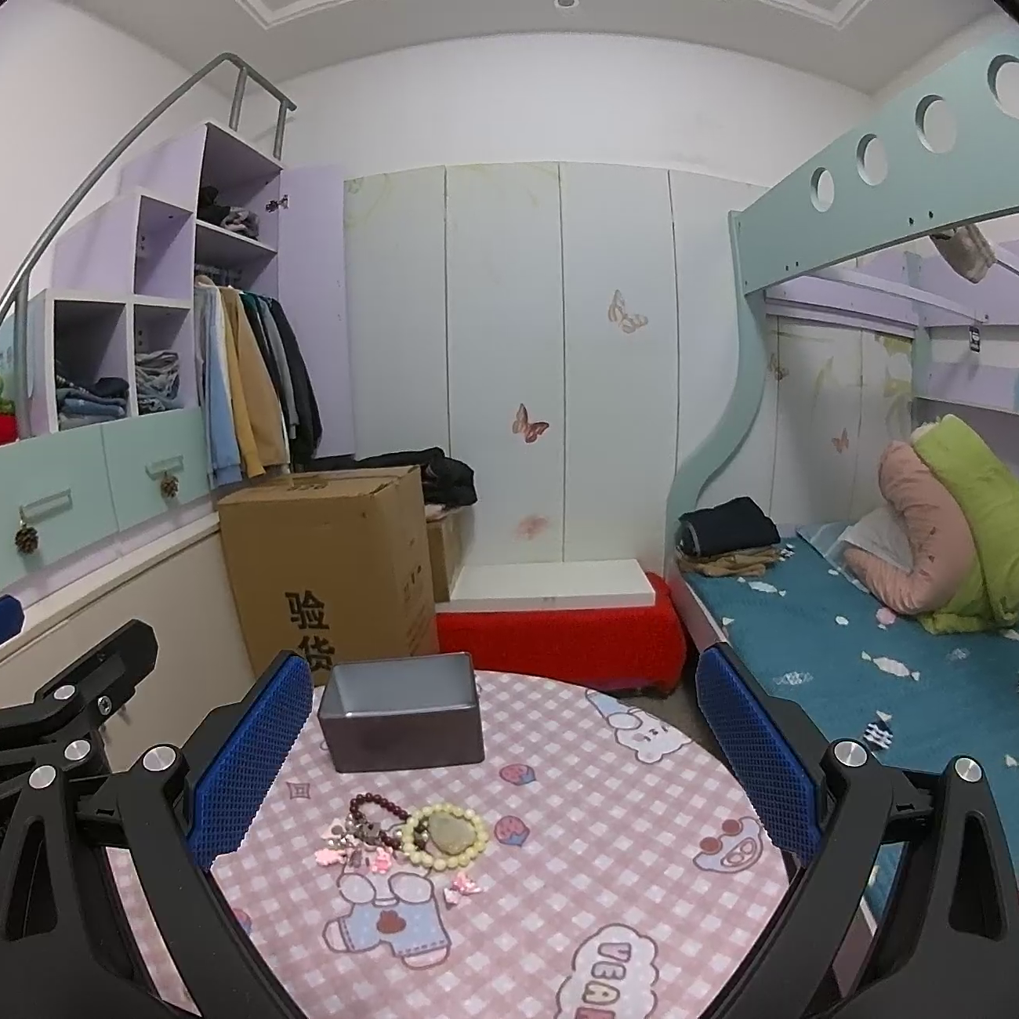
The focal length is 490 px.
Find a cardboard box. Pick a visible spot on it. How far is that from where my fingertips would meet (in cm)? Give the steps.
Where the fingertips would meet: pixel (502, 656), depth ≈ 12.9 cm
Cardboard box: pixel (444, 528), depth ≈ 146.6 cm
Ahead = object depth − fingertip depth = 146.6 − 12.9 = 133.7 cm
Right of the fingertips ≈ -16.6 cm
Down from the fingertips ≈ -1.7 cm
Total distance = √(ahead² + right² + down²) = √(133.7² + (-16.6)² + (-1.7)²) = 134.7 cm
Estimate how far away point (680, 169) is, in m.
1.345
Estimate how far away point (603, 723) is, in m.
0.455
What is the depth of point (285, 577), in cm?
106.2
